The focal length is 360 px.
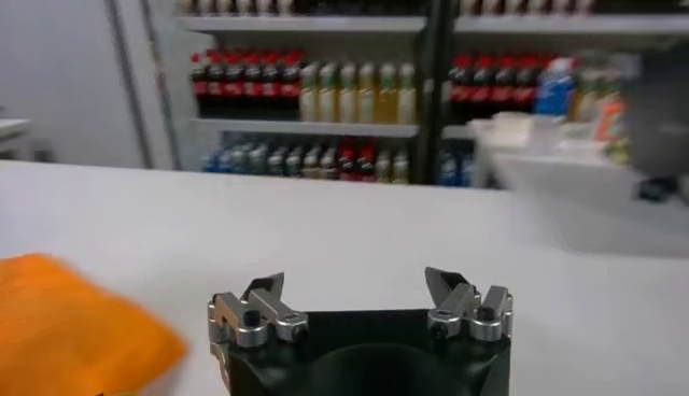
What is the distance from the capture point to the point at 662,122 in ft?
1.874

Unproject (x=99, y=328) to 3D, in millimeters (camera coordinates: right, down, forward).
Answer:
(-218, 111, 309)

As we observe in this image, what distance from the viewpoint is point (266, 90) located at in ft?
4.276

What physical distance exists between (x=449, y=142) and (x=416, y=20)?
49.4 cm

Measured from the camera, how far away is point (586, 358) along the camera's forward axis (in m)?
0.308

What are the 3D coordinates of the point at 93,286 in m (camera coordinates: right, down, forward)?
(-0.263, 0.088, 0.365)

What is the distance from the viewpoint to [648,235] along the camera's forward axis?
49.5 centimetres

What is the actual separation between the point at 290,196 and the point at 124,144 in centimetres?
199.9

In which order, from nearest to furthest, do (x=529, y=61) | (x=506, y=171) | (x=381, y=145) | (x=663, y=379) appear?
(x=663, y=379)
(x=506, y=171)
(x=529, y=61)
(x=381, y=145)

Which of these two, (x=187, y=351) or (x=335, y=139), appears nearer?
(x=187, y=351)

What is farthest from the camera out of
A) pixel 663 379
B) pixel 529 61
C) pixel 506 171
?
pixel 529 61

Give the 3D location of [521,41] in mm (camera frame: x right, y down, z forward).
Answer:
(657, -608, 1341)

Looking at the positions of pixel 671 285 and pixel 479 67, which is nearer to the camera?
pixel 671 285

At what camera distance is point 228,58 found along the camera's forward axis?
1310 millimetres

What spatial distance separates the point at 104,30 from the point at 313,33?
1201 mm

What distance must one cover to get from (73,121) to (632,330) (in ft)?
8.741

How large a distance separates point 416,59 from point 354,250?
1119 millimetres

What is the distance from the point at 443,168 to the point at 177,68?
55.56 inches

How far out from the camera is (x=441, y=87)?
1134 mm

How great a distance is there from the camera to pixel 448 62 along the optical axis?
110.4cm

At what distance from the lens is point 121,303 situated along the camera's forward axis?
33.9cm

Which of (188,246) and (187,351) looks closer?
(187,351)

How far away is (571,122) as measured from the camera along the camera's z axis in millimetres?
1235
